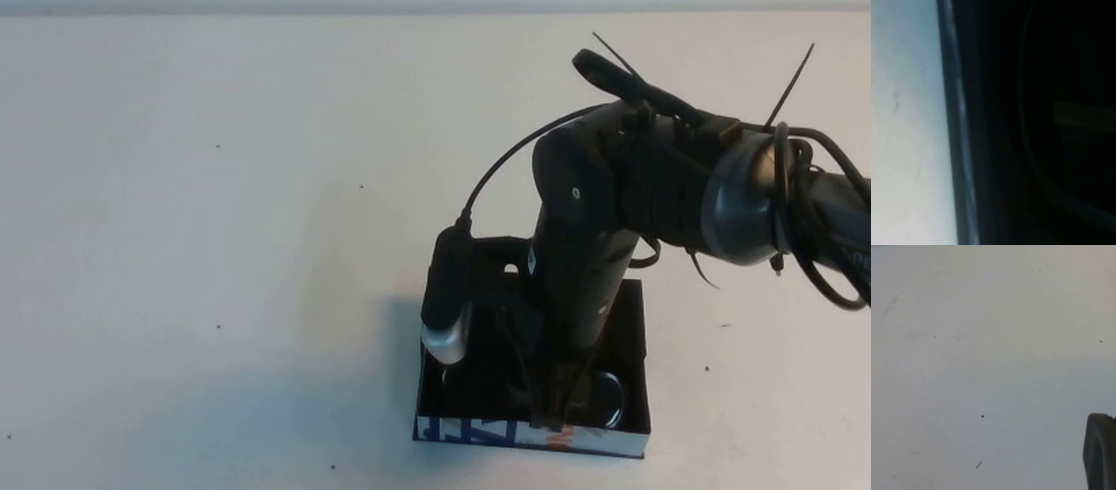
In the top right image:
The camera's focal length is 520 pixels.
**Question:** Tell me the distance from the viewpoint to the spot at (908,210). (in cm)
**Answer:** About 13.8 cm

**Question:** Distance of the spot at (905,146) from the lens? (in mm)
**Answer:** About 134 mm

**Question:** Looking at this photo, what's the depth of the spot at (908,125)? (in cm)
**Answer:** About 13.3 cm

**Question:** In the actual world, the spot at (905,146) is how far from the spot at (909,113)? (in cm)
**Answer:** About 0.9 cm

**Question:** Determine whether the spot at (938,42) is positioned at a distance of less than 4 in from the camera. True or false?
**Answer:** False

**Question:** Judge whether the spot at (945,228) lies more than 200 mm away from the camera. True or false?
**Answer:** False

